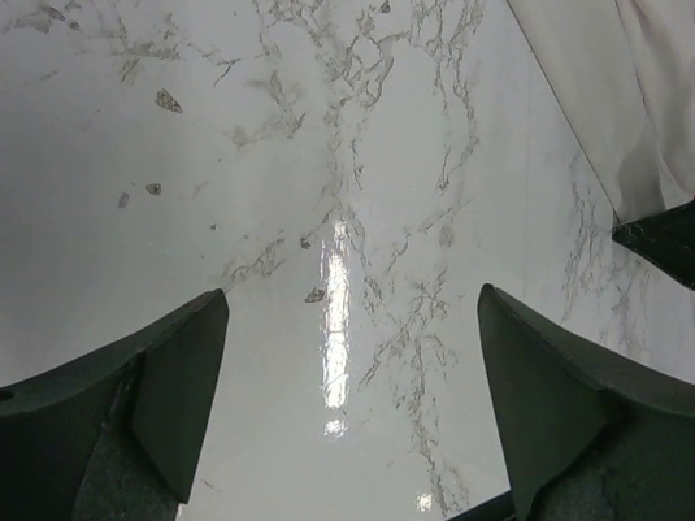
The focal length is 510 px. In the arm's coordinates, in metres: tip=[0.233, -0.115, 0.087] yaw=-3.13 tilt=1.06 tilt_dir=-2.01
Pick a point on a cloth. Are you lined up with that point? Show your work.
Cloth: pixel (606, 12)
Where the gripper would land if it went straight down: (234, 287)
Error right in the image: about 0.312 m
Error up in the image: about 0.204 m
Image right, in the arm's axes = (cos(yaw), sin(yaw)) = (cos(-3.13), sin(-3.13)) = (-1.000, -0.012)
Image up, in the arm's axes = (-sin(yaw), cos(yaw)) = (0.012, -1.000)
Move = error right * image right + error up * image up = 0.312 * (-1.000, -0.012) + 0.204 * (0.012, -1.000) = (-0.310, -0.208) m
New position = tip + move = (0.233, -0.115) + (-0.310, -0.208) = (-0.077, -0.323) m
Length of the move = sqrt((-0.310)^2 + (-0.208)^2) = 0.373 m
Lined up (within 0.02 m)? 0.373 >= 0.02, so no
